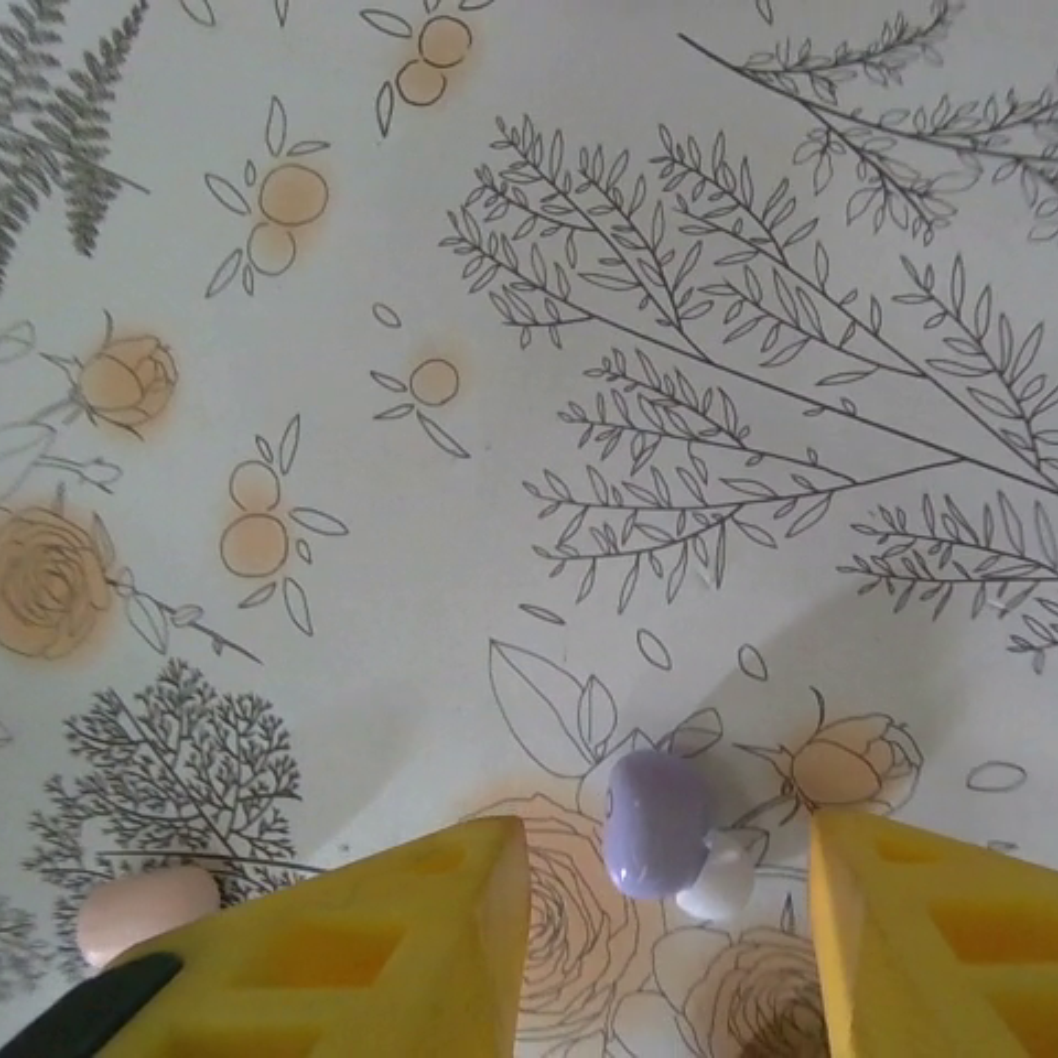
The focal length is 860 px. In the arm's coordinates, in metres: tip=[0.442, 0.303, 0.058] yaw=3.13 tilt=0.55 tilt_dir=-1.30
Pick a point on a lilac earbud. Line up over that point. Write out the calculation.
Lilac earbud: at (664, 849)
Going straight down, the gripper lands at: (705, 789)
Gap right in the picture ≈ -0.006 m
Gap up in the picture ≈ -0.008 m
Picture right, in the arm's axes = (cos(yaw), sin(yaw)) = (cos(3.13), sin(3.13)) = (-1.000, 0.012)
Picture up, in the arm's axes = (-sin(yaw), cos(yaw)) = (-0.012, -1.000)
Move = gap right × picture right + gap up × picture up = -0.006 × (-1.000, 0.012) + (-0.008) × (-0.012, -1.000) = (0.006, 0.008) m
New position = tip + move = (0.442, 0.303) + (0.006, 0.008) = (0.448, 0.311) m
Distance to move = √(0.006² + 0.008²) = 0.010 m
Lined up before moving (within 0.02 m)? 0.010 < 0.02, so yes
